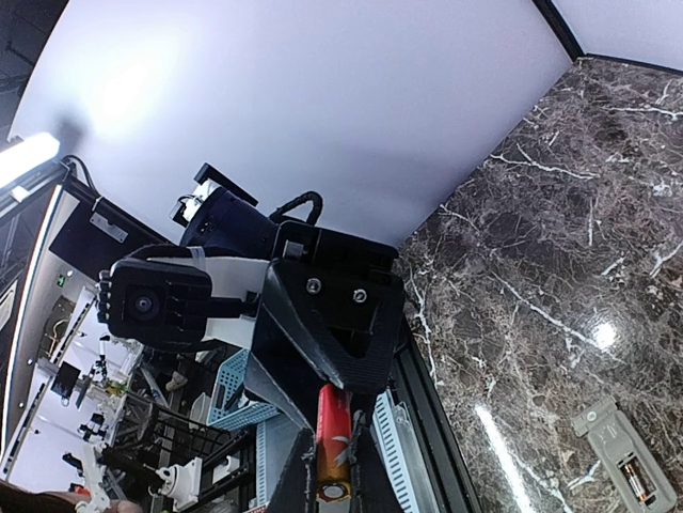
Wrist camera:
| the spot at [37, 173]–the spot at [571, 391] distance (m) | 0.966 |
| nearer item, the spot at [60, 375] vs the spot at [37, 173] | spot at [37, 173] |
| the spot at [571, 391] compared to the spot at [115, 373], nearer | spot at [571, 391] |
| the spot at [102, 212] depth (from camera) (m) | 0.723 |
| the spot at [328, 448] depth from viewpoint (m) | 0.086 |
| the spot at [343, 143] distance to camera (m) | 0.740 |
